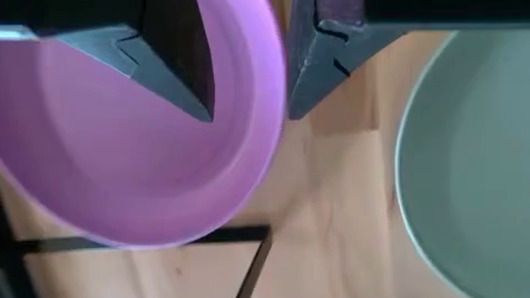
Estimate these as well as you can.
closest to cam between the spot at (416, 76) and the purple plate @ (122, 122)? the spot at (416, 76)
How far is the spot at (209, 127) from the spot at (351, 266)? 12 cm
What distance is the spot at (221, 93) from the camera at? 21 cm
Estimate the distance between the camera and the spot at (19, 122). 23 cm
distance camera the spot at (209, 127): 22 cm
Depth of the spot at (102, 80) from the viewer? 23 cm
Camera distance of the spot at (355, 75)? 20 cm
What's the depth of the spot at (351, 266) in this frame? 22 cm
